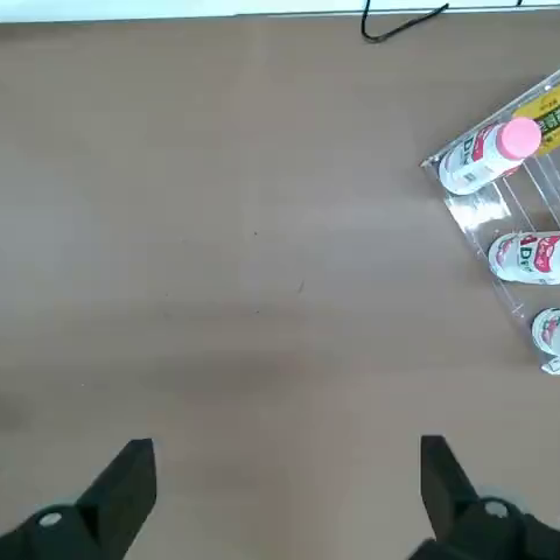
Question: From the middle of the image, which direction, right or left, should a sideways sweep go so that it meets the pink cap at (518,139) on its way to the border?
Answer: right

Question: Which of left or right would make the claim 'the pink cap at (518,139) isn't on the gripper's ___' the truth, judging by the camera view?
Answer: left

